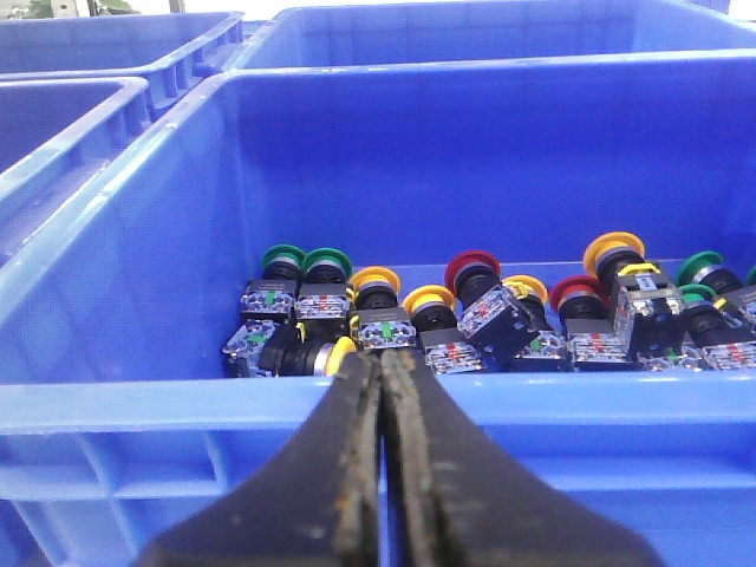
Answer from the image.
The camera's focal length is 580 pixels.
1. Which half of the frame is the worse place to drop a tool that must not touch the part of the blue crate at (180, 53), left or right?
left
2. Stitching this image onto the left end of a panorama, would the blue crate at (180, 53) sit nearer the stitch line than the far edge?
no
